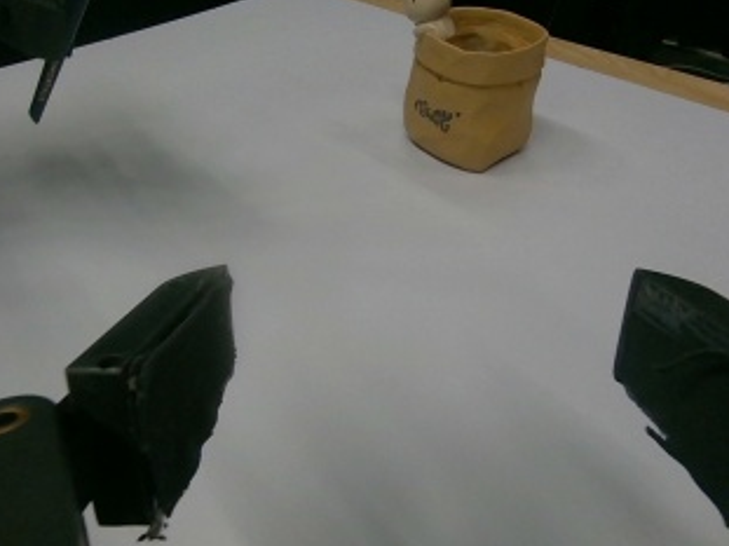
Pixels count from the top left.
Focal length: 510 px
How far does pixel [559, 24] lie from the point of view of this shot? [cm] 149.9
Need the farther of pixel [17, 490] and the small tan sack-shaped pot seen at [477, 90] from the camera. small tan sack-shaped pot seen at [477, 90]
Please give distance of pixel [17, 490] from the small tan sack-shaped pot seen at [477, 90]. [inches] 11.2
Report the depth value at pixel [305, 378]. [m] 0.222
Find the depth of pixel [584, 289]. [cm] 25.0
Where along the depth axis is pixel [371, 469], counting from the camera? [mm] 192
